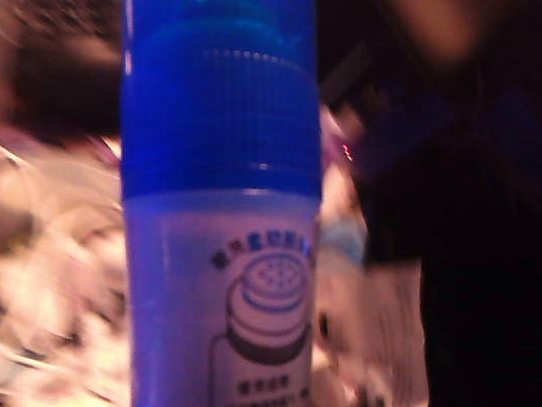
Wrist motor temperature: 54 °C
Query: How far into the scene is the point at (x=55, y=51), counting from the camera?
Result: ~14.4 in.
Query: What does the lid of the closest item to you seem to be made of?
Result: Translucent plastic
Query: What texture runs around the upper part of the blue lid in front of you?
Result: Fine vertical ridges
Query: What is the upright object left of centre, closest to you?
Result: A capped bottle, probably glue
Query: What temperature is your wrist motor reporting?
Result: My wrist motor is reporting 54 °C.
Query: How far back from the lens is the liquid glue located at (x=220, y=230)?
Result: ~2.7 in.
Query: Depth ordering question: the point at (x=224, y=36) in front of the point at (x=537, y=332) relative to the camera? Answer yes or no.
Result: Yes.
